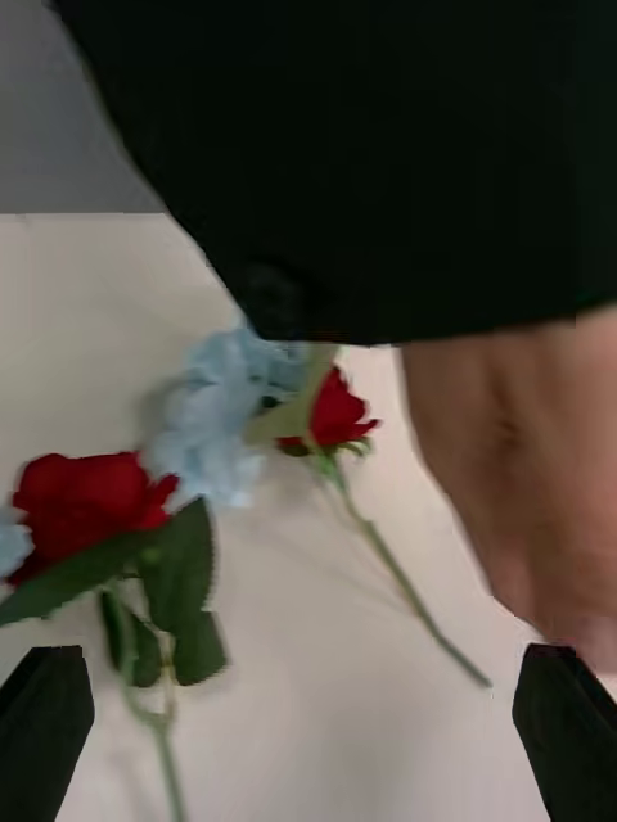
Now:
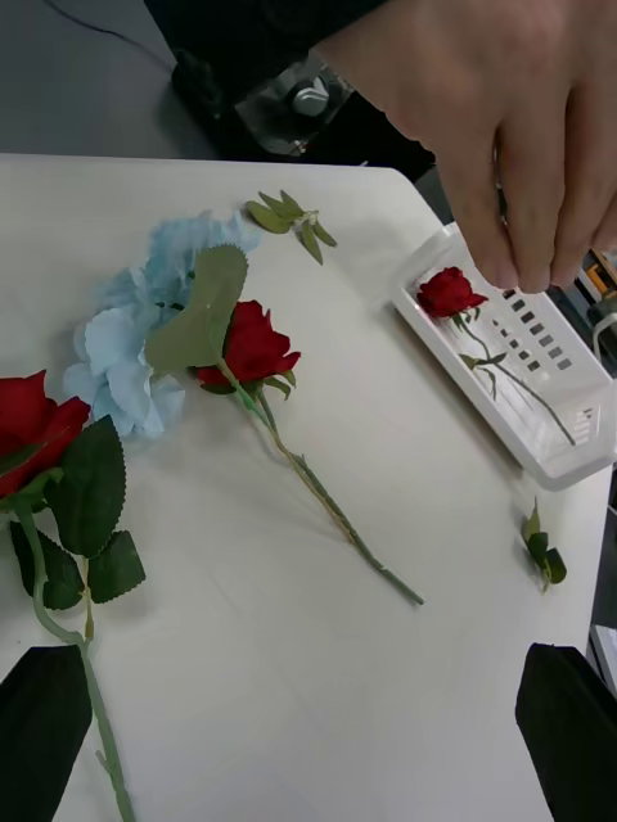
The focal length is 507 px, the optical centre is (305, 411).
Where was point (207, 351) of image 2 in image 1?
[294, 424]
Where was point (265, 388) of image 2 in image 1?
[339, 451]
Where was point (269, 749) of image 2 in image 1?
out of view
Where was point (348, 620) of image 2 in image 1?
[416, 701]
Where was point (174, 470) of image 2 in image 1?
[250, 537]
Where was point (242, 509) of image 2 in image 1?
[314, 578]
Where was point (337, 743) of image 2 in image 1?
out of view
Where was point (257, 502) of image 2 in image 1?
[329, 571]
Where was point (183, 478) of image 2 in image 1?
[259, 545]
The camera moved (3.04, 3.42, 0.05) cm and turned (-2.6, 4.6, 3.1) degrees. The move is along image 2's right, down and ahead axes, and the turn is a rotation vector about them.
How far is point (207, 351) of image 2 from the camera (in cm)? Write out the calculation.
Same point in image 1: (294, 424)
Lens distortion: small
Without the rotation = (294, 424) rotated by (2.6, -4.6, -3.1) degrees = (253, 403)
Disparity in y = 403 - 351 = 52 px
Pixels from centre = 403 - 411 = -8 px
Depth = (focal length * move down - pixels from centre * move ahead) / disparity = (507 * 3.42 - (-8) * 0.05) / 52 = (1733.94 - (-0.4)) / 52 = 1734.34 / 52 = 33.4 cm
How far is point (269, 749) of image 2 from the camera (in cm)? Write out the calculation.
Same point in image 1: out of view, so can't triangulate
Estimated depth ≈ 30.7 cm
